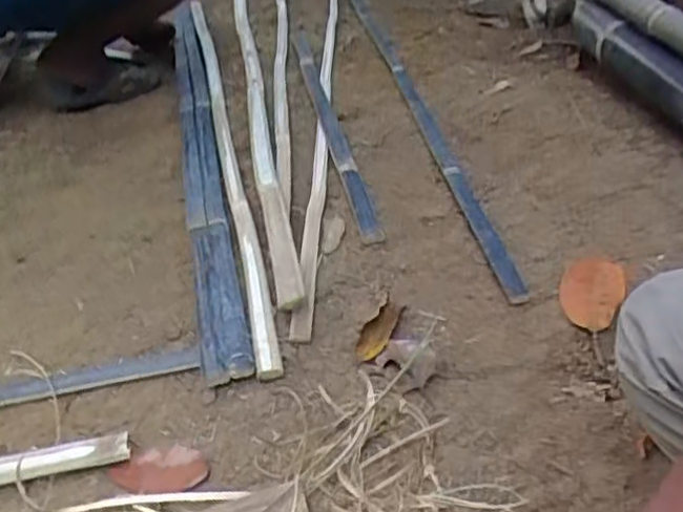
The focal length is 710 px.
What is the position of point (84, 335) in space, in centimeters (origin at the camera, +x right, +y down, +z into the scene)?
(-30.3, 9.4, 83.8)

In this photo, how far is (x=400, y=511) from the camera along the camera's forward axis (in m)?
0.593

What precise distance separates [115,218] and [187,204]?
0.371 feet

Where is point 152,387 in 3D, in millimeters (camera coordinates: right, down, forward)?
(-198, 138, 746)

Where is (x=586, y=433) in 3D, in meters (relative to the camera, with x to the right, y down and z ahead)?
(0.226, 0.164, 0.654)

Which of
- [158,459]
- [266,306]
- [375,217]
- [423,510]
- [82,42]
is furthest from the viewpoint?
[82,42]

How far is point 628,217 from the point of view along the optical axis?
2.963 ft

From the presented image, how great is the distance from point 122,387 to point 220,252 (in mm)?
252

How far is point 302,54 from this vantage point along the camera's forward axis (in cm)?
180.3

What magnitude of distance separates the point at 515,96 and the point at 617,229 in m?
0.485

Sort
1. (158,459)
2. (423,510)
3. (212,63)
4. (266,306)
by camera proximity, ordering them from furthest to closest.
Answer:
1. (212,63)
2. (266,306)
3. (158,459)
4. (423,510)

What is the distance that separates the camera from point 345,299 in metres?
0.865

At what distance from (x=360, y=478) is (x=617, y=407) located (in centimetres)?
26.6

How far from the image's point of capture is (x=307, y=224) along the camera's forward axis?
101.5cm

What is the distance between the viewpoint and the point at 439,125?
1252mm

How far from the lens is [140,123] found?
56.95 inches

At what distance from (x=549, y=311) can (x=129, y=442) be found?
0.459m

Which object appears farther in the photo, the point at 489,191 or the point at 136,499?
the point at 489,191

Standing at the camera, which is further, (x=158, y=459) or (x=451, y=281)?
(x=451, y=281)

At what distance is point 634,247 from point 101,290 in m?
0.670

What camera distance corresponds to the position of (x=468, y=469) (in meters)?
0.626

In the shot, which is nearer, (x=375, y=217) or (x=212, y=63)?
(x=375, y=217)

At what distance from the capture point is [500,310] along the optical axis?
2.650 ft
